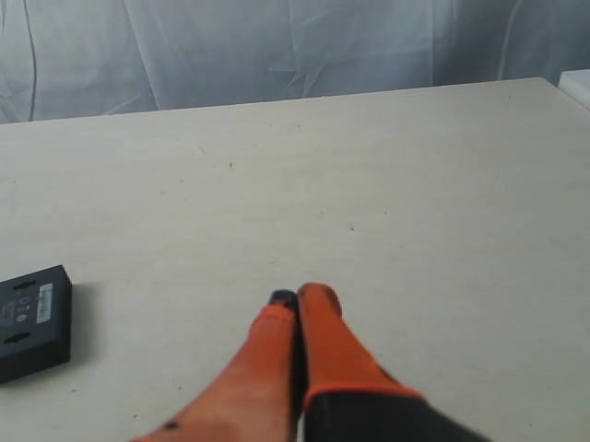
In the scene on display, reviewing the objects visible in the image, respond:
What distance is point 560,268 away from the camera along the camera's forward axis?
1.171ft

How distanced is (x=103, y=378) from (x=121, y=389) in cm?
1.7

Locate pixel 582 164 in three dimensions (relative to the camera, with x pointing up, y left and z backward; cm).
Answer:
(3.9, -29.7, -47.2)

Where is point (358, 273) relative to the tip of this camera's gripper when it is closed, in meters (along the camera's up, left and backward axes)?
(-0.025, -0.051, -0.252)

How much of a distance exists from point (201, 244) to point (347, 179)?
0.562 feet

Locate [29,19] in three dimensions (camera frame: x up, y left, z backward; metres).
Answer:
(0.296, 0.430, -0.744)

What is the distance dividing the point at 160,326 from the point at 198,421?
300 mm

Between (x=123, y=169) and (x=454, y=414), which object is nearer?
(x=454, y=414)

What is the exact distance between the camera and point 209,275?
384 millimetres

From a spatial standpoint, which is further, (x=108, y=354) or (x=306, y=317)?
(x=108, y=354)

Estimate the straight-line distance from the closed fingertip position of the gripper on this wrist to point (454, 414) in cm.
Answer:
19.9

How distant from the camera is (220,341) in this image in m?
0.328

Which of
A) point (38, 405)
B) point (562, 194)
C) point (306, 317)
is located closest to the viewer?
point (306, 317)

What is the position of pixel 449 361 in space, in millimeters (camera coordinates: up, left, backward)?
(-104, -102, -299)

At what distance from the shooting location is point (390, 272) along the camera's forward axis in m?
0.369

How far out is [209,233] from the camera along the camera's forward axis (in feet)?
1.417

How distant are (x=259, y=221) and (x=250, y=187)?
0.209 feet

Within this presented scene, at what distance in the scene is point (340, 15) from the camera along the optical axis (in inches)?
28.28

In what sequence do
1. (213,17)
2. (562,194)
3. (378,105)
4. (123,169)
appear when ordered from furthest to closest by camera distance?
1. (213,17)
2. (378,105)
3. (123,169)
4. (562,194)

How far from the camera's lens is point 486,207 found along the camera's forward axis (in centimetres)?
42.7

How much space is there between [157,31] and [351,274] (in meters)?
0.567

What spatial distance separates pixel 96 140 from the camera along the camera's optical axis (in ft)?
2.052

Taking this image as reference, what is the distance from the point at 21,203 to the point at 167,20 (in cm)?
37.9

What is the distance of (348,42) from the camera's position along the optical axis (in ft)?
2.436

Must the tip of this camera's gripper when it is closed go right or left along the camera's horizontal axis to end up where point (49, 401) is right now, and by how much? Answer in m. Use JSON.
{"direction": "left", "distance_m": 0.161}

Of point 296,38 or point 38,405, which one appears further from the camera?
point 296,38

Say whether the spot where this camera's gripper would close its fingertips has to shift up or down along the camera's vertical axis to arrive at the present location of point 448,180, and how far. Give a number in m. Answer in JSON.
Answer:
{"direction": "up", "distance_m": 0.055}
